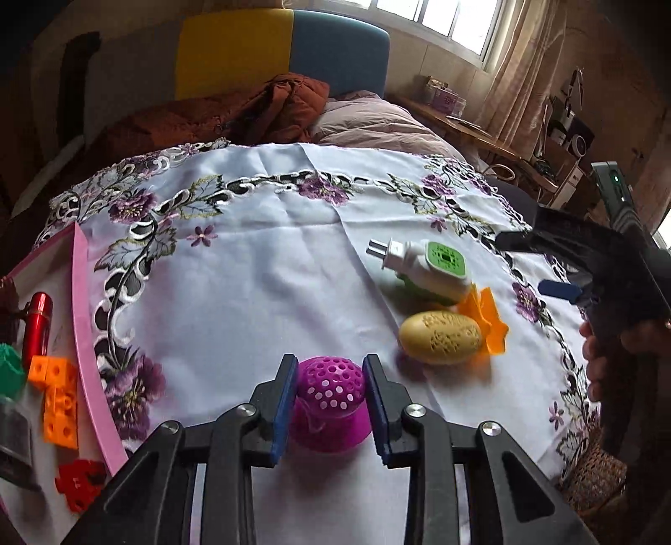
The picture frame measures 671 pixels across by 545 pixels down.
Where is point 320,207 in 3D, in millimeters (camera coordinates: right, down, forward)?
(-10, -91, 263)

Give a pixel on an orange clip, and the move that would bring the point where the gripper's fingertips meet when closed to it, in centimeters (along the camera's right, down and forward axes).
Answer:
(487,322), offset (12.8, -1.1, 5.0)

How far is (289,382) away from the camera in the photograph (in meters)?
0.096

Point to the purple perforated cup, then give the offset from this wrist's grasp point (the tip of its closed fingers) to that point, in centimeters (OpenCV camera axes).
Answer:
(328, 404), offset (0.0, 1.0, -3.3)

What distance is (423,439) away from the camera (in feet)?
0.205

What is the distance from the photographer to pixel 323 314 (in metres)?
0.184

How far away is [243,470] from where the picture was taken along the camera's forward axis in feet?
0.177

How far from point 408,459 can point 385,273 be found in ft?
0.575

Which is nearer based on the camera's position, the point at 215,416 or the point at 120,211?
the point at 215,416

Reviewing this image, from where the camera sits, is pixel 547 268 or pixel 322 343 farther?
pixel 547 268

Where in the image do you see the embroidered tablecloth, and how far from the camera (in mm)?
(252, 285), 186 mm

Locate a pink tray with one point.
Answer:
(86, 335)

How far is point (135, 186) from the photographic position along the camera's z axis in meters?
0.238

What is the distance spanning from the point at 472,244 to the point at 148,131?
0.697 metres

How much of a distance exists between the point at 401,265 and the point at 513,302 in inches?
6.34

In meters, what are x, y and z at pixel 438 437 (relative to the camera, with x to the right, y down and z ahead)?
(0.032, 0.042, 0.062)

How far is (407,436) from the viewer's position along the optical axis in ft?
0.227

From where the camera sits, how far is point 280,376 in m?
0.099

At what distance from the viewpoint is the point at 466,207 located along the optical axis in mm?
351

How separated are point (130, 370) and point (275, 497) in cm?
12.2

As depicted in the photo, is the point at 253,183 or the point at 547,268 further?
the point at 547,268

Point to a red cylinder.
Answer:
[36, 324]
